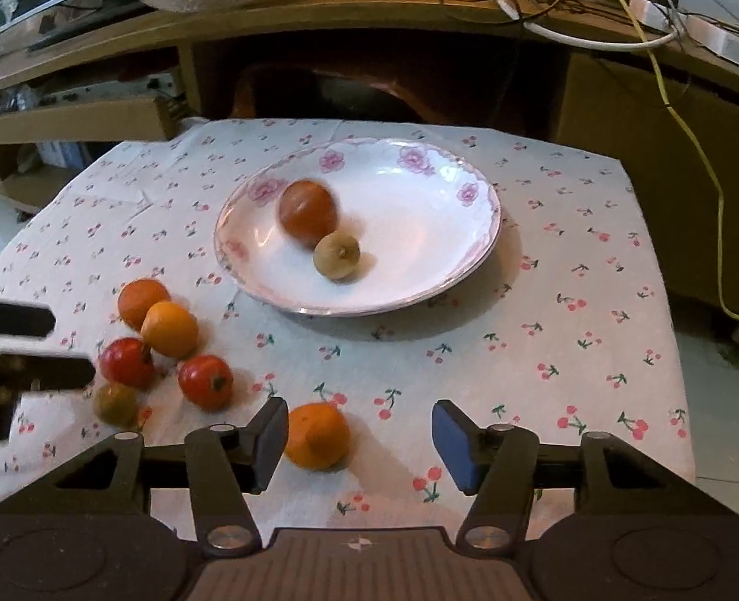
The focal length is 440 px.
1. Depth order question: does the point at x=527, y=157 come after the point at x=597, y=293 going away from the camera? Format: JSON
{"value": true}
2. Tell me: the point at x=617, y=452 or the point at x=485, y=225, which is nearer the camera? Format: JSON
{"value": "point at x=617, y=452"}
3. Which of the point at x=687, y=212 and the point at x=660, y=335 is at the front, depth-wise? Format: JSON
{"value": "point at x=660, y=335"}
4. Let me check the distance from the point at x=660, y=335 to the point at x=492, y=201. In centimetres, please. No need to be exact. Format: JSON
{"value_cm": 14}
5. Quick one: depth of the point at x=492, y=201, in centimetres? No need to be exact. Format: JSON
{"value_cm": 27}
6. Can you estimate how far the point at x=617, y=452 is from the point at x=597, y=293, in centimetres? No need to be exact. Format: JSON
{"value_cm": 20}
